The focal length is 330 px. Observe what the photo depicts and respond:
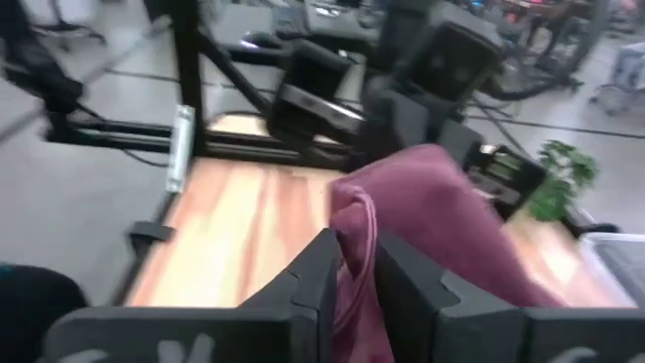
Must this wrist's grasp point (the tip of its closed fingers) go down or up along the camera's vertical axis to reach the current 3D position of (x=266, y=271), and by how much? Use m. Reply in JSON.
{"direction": "down", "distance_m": 0.105}

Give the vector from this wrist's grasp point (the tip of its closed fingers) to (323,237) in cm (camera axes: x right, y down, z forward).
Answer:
(-1.1, -0.2, -1.2)

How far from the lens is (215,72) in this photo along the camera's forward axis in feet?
1.80

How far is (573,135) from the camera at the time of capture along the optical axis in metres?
3.12

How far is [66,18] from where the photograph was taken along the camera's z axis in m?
3.20

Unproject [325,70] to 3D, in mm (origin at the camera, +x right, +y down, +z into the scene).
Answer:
(0, -69, 200)

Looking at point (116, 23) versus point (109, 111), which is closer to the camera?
point (109, 111)

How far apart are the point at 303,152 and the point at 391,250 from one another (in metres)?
0.58

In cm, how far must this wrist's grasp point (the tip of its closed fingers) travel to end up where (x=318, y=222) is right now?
44.3

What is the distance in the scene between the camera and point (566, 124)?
321.4 cm

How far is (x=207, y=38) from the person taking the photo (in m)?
0.52

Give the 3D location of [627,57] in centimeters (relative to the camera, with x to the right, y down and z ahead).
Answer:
(330.3, -136.4, 354.2)

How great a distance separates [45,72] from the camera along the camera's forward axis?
0.53 meters

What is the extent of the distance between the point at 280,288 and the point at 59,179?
210.9cm

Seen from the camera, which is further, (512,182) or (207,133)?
(207,133)

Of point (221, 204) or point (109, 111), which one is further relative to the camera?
point (109, 111)

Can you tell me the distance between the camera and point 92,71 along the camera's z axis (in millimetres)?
2730

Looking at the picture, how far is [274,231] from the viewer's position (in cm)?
51.8

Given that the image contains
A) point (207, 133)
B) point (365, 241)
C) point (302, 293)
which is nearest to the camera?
point (302, 293)

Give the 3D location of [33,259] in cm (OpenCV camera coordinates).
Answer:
(-117.0, 30.8, 130.5)

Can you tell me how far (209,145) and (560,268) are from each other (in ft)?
2.19

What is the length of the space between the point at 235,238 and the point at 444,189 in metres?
0.42

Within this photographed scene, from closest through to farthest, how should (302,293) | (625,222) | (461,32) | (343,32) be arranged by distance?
(302,293) → (461,32) → (343,32) → (625,222)

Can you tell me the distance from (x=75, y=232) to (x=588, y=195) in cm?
317.8

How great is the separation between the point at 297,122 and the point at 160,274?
13.07 inches

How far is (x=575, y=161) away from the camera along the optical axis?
23.76 inches

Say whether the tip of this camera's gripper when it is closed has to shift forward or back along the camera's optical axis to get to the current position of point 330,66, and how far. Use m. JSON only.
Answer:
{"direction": "forward", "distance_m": 0.090}
